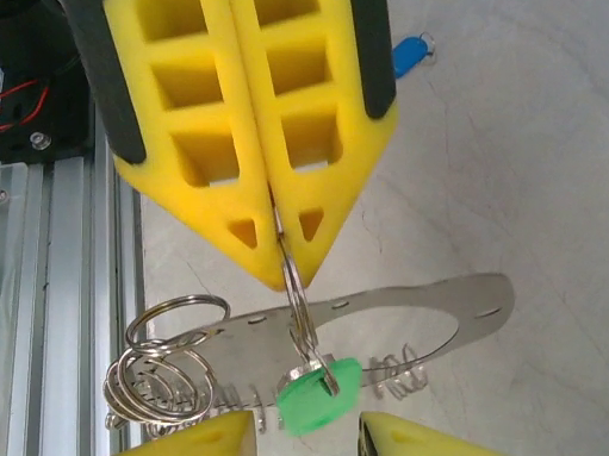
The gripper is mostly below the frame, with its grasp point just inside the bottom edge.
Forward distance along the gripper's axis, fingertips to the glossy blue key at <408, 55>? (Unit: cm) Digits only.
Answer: 33.4
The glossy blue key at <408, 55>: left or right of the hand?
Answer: right
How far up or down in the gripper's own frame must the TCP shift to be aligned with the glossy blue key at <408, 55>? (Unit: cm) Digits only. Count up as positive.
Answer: 5.5
